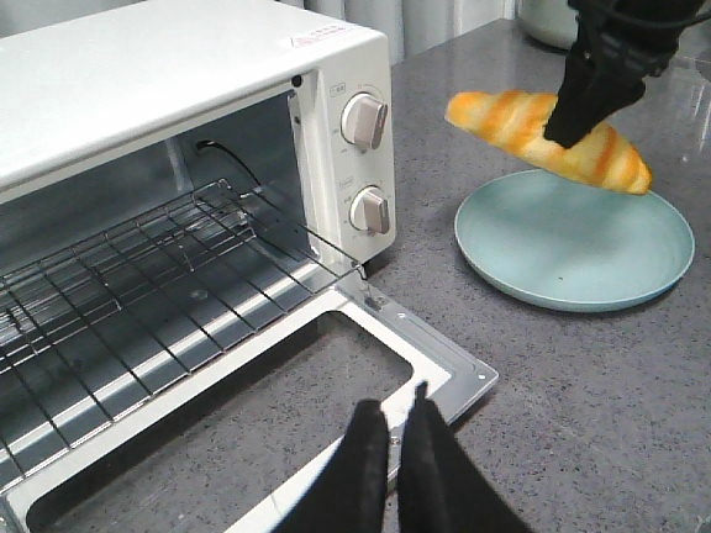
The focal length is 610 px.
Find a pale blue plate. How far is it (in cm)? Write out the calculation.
Pixel: (563, 246)
Edges: (456, 222), (687, 267)
Size in pixels = √((687 - 456)² + (267 - 222)²) = 235 px
Actual size ≈ 19.0 cm
Distance from the camera = focal length × actual size / size in pixels = 610 × 19.0 / 235 = 49.3 cm
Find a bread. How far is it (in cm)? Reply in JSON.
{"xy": [509, 120], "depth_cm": 43.9}
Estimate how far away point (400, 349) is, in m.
0.411
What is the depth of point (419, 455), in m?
0.090
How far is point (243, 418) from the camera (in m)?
0.410
